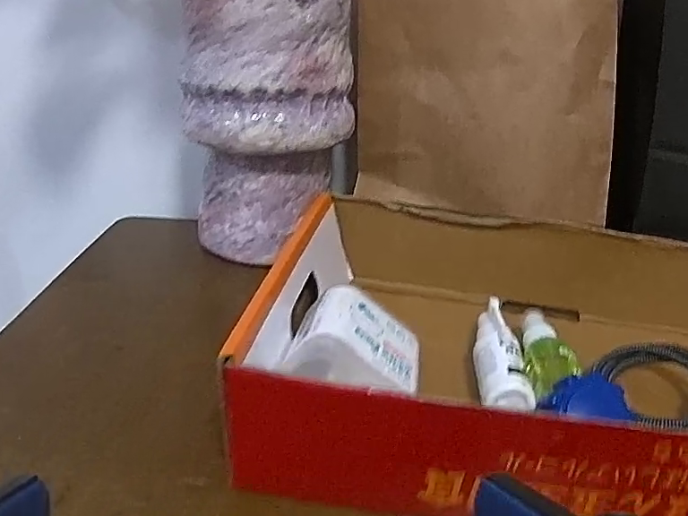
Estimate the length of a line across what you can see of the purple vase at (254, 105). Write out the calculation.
True size ≈ 12.5 cm
Edges: (184, 107), (351, 104)
Size in the image = √((351 − 184)² + (107 − 104)²) = 167 px
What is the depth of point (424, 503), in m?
0.282
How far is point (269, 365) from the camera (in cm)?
31.6
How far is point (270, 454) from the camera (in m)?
0.291
